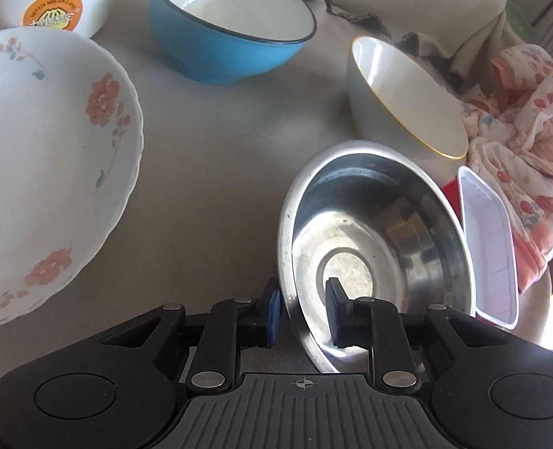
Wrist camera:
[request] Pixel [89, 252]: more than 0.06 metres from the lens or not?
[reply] Yes.
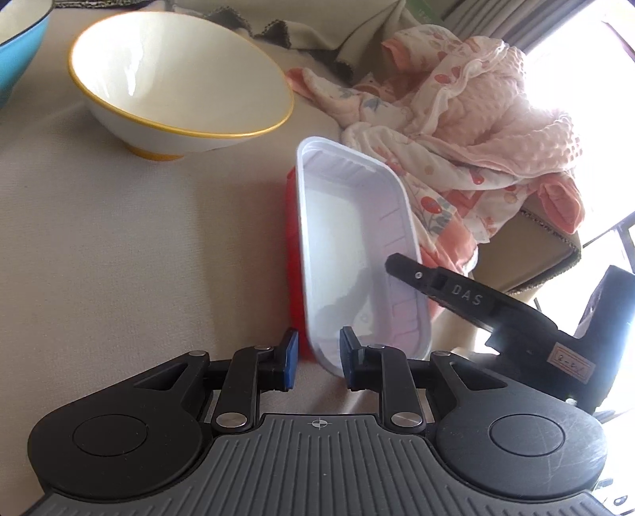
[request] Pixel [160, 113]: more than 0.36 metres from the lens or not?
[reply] No.
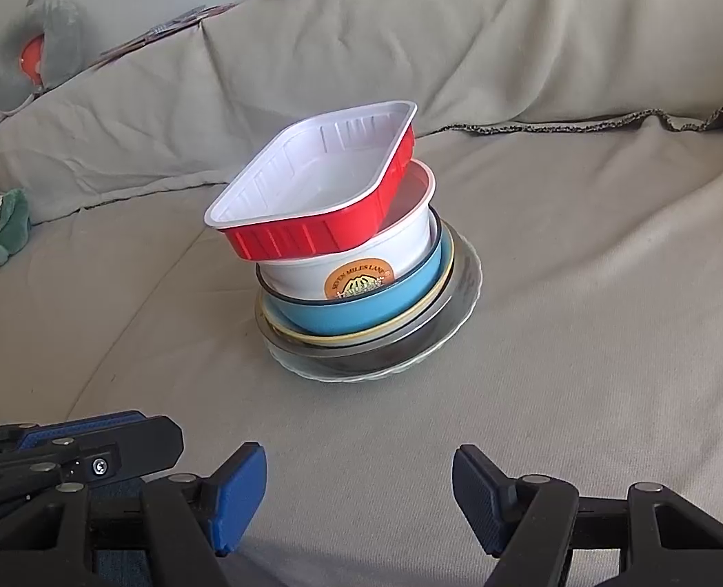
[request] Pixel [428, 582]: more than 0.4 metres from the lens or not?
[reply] No.
